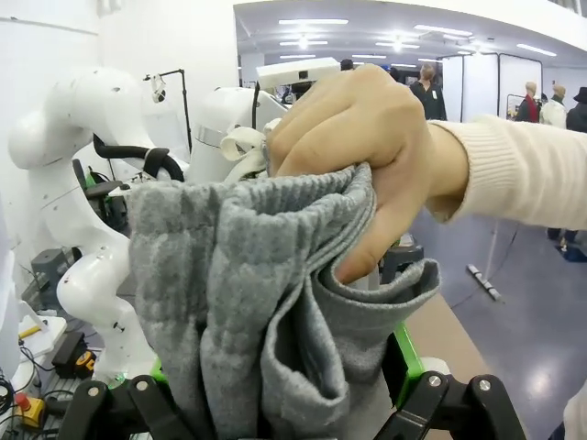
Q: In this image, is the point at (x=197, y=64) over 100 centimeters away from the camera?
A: yes
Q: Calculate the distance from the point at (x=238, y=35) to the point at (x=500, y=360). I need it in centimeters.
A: about 562.3 centimeters
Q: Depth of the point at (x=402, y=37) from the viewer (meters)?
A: about 5.114 meters
